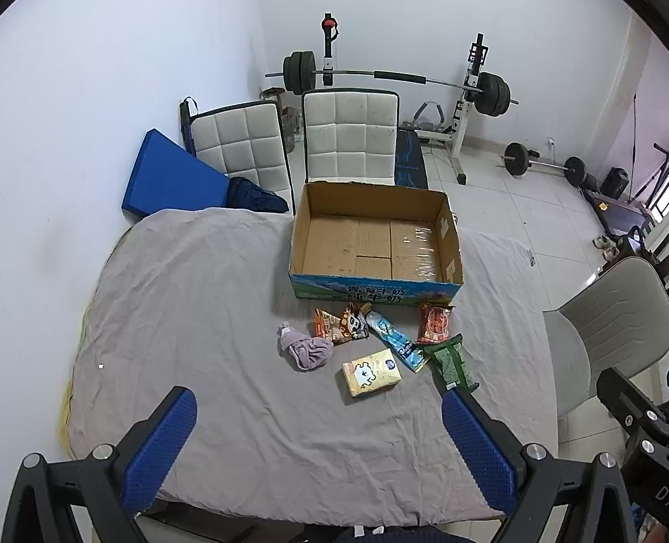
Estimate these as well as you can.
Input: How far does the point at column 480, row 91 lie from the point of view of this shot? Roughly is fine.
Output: 154cm.
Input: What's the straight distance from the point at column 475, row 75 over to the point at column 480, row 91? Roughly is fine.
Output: 15cm.
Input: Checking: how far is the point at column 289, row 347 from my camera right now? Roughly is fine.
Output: 49cm.
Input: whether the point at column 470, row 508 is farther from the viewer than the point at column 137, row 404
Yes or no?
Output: No.
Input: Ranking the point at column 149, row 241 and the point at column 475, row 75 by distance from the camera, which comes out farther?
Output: The point at column 475, row 75.
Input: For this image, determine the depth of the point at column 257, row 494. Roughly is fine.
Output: 35cm.
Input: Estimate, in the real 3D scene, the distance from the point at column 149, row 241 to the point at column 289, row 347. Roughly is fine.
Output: 45cm.
